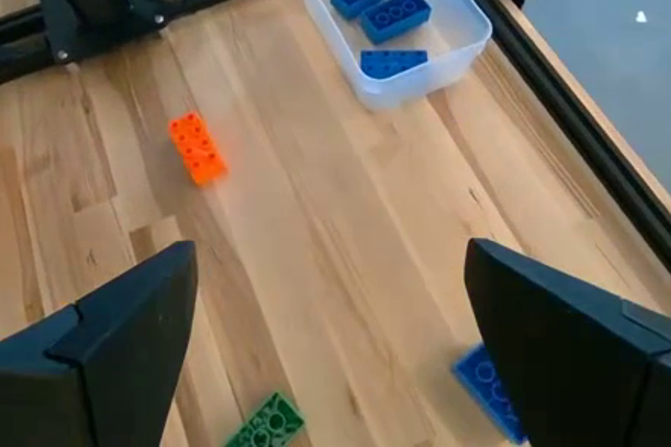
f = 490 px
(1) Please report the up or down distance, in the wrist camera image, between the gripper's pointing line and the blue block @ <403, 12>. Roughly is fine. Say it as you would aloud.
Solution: thirty-six millimetres up
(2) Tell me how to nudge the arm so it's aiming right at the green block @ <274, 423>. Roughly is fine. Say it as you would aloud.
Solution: twenty-one millimetres to the left, then two hundred forty-one millimetres down
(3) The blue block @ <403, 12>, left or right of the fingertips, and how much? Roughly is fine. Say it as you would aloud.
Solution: one hundred two millimetres to the right
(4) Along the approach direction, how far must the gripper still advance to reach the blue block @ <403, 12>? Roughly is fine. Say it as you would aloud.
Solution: four hundred sixteen millimetres
